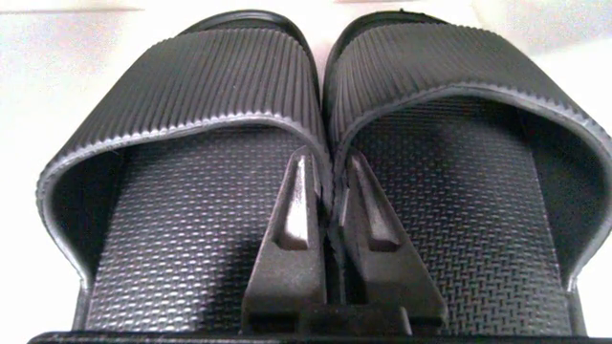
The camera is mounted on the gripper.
* **range to the surface at (526, 197):** 12.6 cm
* **the surface at (142, 202) distance to camera:** 13.2 cm
* **distance from camera to the surface at (195, 263):** 12.0 cm
* **the surface at (404, 169) observed depth:** 13.4 cm
* **direct distance the surface at (535, 259)–the surface at (218, 313):** 12.0 cm
* **distance from camera to the surface at (535, 259):** 11.7 cm
* **the surface at (526, 197) ↔ the surface at (556, 200) distance:** 1.0 cm
